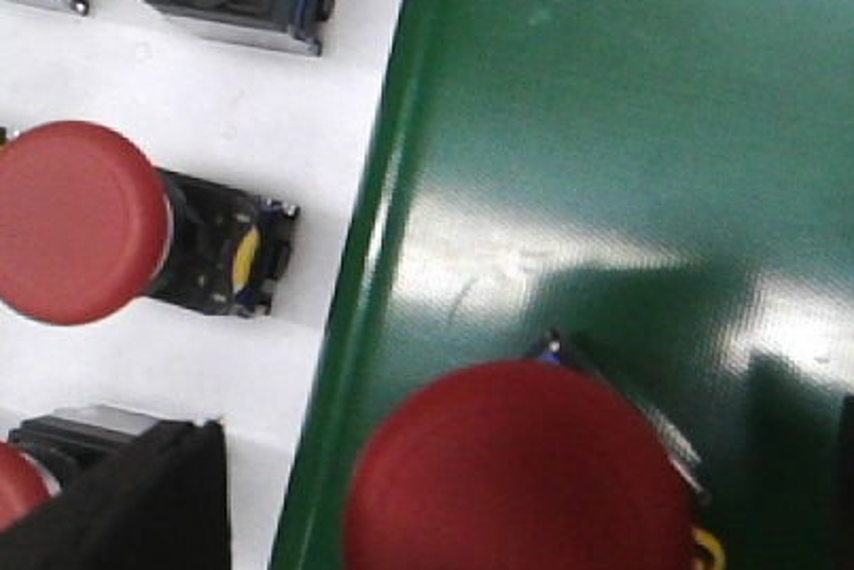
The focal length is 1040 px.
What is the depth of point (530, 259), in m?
0.19
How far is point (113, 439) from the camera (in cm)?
23.4
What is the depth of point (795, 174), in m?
0.18
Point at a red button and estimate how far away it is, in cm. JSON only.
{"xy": [518, 543], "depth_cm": 10.8}
